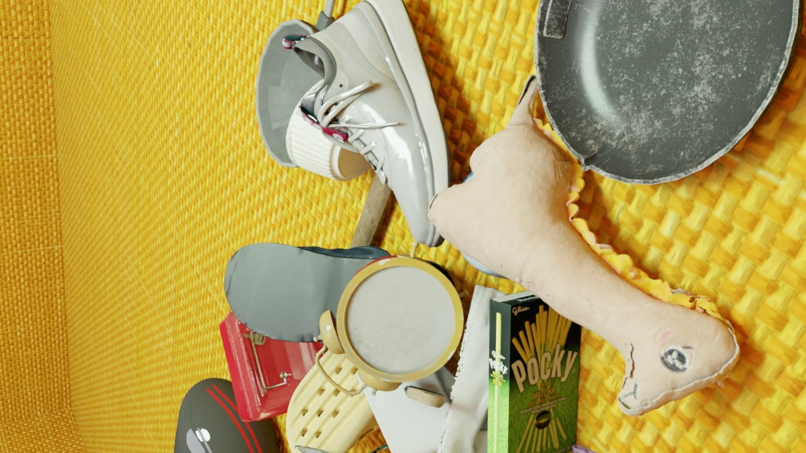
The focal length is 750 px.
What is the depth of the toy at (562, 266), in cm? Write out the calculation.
Edges: (482, 141), (683, 398)
True size across the line of sight ~ 24.5 cm
Size in pixels = sqrt((683 - 482)**2 + (398 - 141)**2) = 326 px
Depth = focal length * true size / size in pixels = 750 * 24.5 / 326 = 56.4 cm
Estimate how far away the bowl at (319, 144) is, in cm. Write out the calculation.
Edges: (308, 90), (359, 176)
True size across the line of sight ~ 11.0 cm
Size in pixels = sqrt((359 - 308)**2 + (176 - 90)**2) = 100 px
Depth = focal length * true size / size in pixels = 750 * 11.0 / 100 = 82.5 cm
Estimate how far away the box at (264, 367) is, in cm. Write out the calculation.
Edges: (243, 324), (244, 421)
True size across the line of sight ~ 13.6 cm
Size in pixels = sqrt((244 - 243)**2 + (421 - 324)**2) = 97 px
Depth = focal length * true size / size in pixels = 750 * 13.6 / 97 = 105.2 cm
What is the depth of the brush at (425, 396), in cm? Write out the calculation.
Edges: (404, 390), (445, 402)
True size across the line of sight ~ 4.0 cm
Size in pixels = sqrt((445 - 404)**2 + (402 - 390)**2) = 43 px
Depth = focal length * true size / size in pixels = 750 * 4.0 / 43 = 69.8 cm
